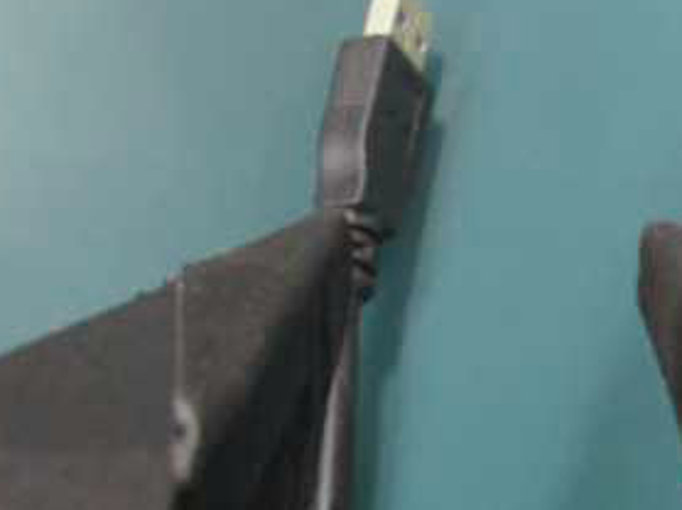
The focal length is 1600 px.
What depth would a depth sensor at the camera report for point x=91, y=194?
225mm
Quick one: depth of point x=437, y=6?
247mm
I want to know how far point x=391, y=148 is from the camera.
219mm
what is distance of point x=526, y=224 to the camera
233mm
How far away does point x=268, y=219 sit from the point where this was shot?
227mm
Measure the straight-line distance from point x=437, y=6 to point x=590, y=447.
74mm
